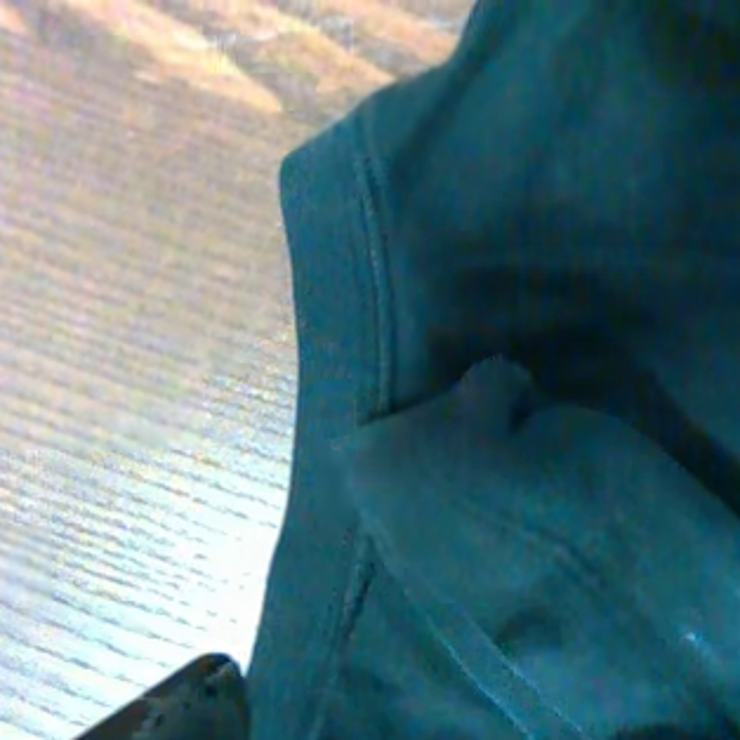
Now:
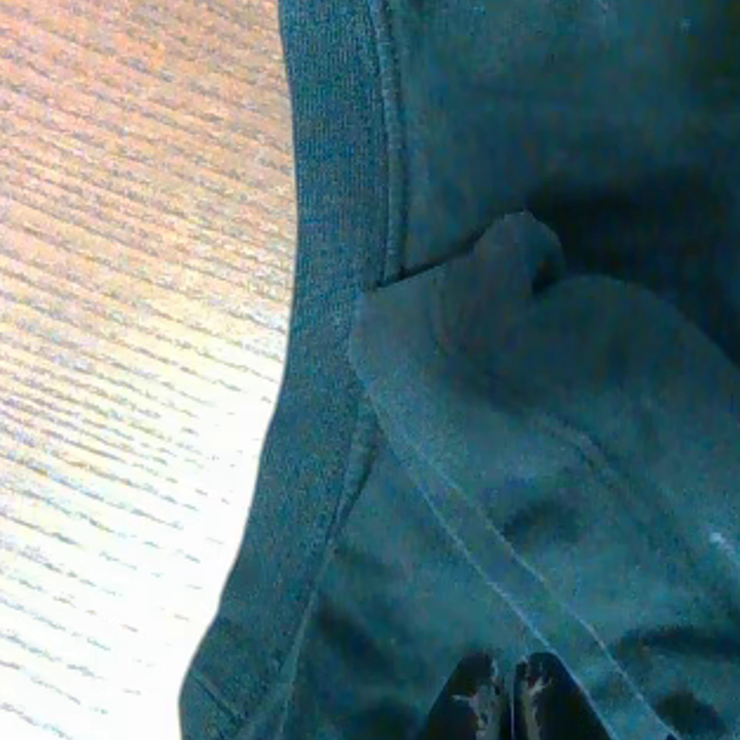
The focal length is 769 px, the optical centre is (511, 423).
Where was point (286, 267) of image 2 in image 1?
[288, 405]
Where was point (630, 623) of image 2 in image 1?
[616, 722]
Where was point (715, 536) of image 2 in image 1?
[688, 635]
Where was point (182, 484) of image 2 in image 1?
[194, 606]
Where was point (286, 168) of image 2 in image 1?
[287, 318]
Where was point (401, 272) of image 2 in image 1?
[392, 407]
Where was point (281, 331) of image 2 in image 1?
[285, 462]
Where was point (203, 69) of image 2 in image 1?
[215, 238]
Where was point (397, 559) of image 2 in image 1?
[395, 670]
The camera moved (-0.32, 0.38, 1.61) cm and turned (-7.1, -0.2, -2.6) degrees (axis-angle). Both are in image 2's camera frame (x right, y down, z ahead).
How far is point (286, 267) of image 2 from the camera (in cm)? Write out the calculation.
Match in image 1: (288, 405)
Lens distortion: small
With the camera's turn undone = (288, 405) rotated by (7.1, 0.2, 2.6) degrees = (292, 299)
Parallax in y = 299 - 267 = 32 px
Pixels from centre = 299 - 423 = -124 px
Depth = (focal length × move down - pixels from centre × move ahead) / parallax = (769 × 0.38 - (-124) × 1.61) / 32 = (292.22 - (-199.64)) / 32 = 491.86 / 32 = 15.4 cm
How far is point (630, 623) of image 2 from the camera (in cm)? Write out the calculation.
Match in image 1: (616, 722)
Lens distortion: small
With the camera's turn undone = (616, 722) rotated by (7.1, 0.2, 2.6) degrees = (604, 621)
Parallax in x = 604 - 630 = -26 px
Pixels from centre = 604 - 511 = 93 px
Depth = (focal length × move right - pixels from centre × move ahead) / parallax = (769 × (-0.32) - 93 × 1.61) / (-26) = (-246.08 - 149.73) / (-26) = -395.81 / (-26) = 15.2 cm
